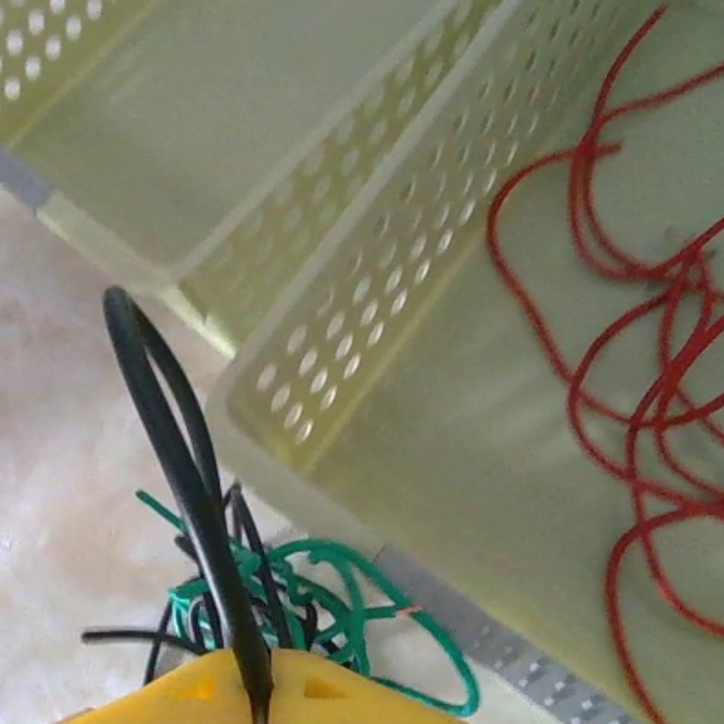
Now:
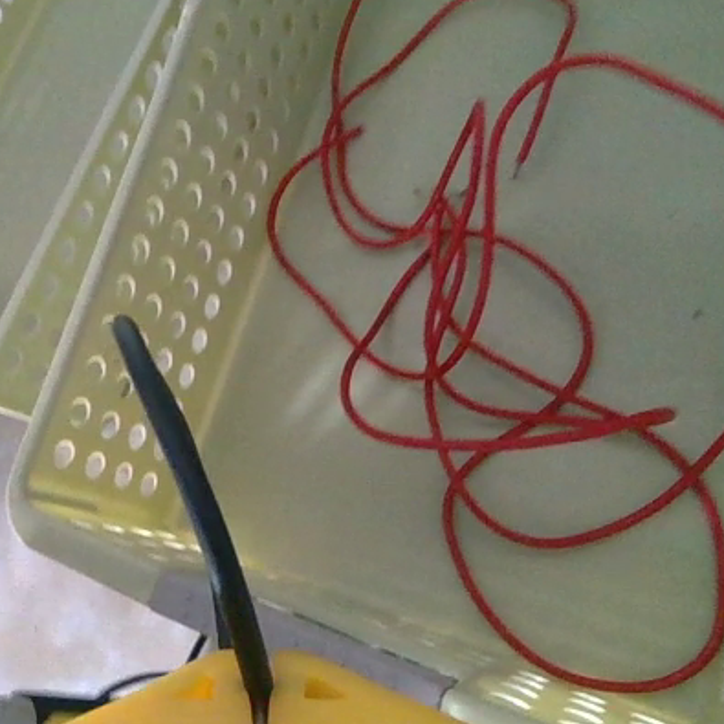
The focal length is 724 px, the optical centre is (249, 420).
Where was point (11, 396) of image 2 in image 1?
[204, 297]
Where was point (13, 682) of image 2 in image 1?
[68, 582]
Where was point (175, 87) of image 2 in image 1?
[505, 30]
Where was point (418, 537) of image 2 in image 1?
[573, 578]
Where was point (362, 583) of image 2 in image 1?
[498, 604]
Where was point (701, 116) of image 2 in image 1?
out of view
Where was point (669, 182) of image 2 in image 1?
out of view
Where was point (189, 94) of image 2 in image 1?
[505, 44]
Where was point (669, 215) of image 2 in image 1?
out of view
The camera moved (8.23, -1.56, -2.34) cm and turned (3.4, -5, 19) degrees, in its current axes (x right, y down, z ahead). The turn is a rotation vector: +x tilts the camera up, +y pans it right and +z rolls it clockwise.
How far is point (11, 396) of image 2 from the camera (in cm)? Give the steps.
Same point in image 1: (204, 297)
Lens distortion: small
Corrected for the turn = (204, 297) rotated by (-3.4, 5, -19) degrees = (236, 351)
Shift in x = 236 - 11 = 225 px
Pixels from centre = 236 - 249 = -13 px
Depth = (focal length × move right - pixels from centre × move ahead) / shift = (724 × 8.23 - (-13) × (-2.34)) / 225 = (5958.52 - 30.42) / 225 = 5928.1 / 225 = 26.3 cm
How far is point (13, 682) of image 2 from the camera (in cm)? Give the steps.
Same point in image 1: (68, 582)
Lens distortion: small
Corrected for the turn = (68, 582) rotated by (-3.4, 5, -19) degrees = (200, 665)
Shift in x = 200 - 13 = 187 px
Pixels from centre = 200 - 249 = -49 px
Depth = (focal length × move right - pixels from centre × move ahead) / shift = (724 × 8.23 - (-49) × (-2.34)) / 187 = (5958.52 - 114.66) / 187 = 5843.86 / 187 = 31.3 cm
